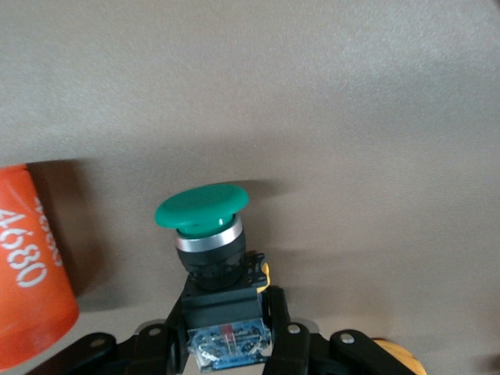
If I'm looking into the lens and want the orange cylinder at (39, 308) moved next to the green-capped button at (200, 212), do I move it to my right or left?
left
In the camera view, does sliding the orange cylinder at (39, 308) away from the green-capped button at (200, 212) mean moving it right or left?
left
